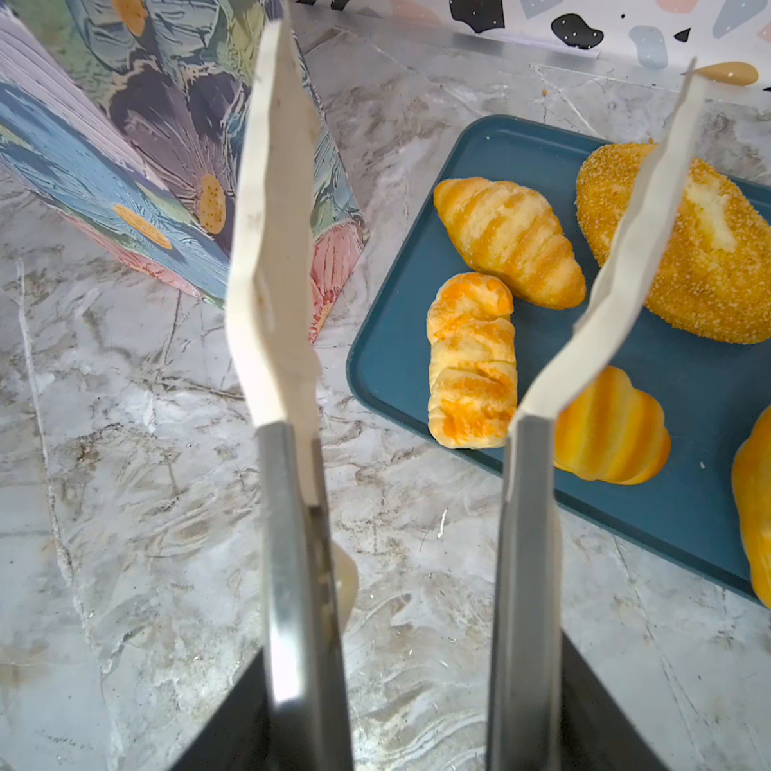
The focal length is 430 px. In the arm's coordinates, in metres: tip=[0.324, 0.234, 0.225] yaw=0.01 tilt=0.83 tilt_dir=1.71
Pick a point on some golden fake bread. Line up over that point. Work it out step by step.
Golden fake bread: pixel (719, 293)
Going straight down, the gripper lands at: (458, 577)
Error right in the image ≈ 0.174 m
Error up in the image ≈ 0.157 m
Image right, in the arm's axes = (cos(yaw), sin(yaw)) = (cos(0.01), sin(0.01)) = (1.000, 0.010)
Image up, in the arm's axes = (-sin(yaw), cos(yaw)) = (-0.010, 1.000)
Move = error right × image right + error up × image up = 0.174 × (1.000, 0.010) + 0.157 × (-0.010, 1.000) = (0.172, 0.159) m
Target = tip + move = (0.324, 0.234) + (0.172, 0.159) = (0.496, 0.393) m
Distance to move = √(0.172² + 0.159²) = 0.234 m
Lined up before moving (within 0.02 m)? 0.234 ≥ 0.02, so no
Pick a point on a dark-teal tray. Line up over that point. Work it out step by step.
Dark-teal tray: pixel (711, 381)
Going straight down, the gripper lands at: (458, 577)
Error right in the image ≈ 0.179 m
Error up in the image ≈ 0.117 m
Image right, in the arm's axes = (cos(yaw), sin(yaw)) = (cos(0.01), sin(0.01)) = (1.000, 0.010)
Image up, in the arm's axes = (-sin(yaw), cos(yaw)) = (-0.010, 1.000)
Move = error right × image right + error up × image up = 0.179 × (1.000, 0.010) + 0.117 × (-0.010, 1.000) = (0.178, 0.119) m
Target = tip + move = (0.324, 0.234) + (0.178, 0.119) = (0.502, 0.353) m
Distance to move = √(0.178² + 0.119²) = 0.214 m
Lined up before moving (within 0.02 m)? 0.214 ≥ 0.02, so no
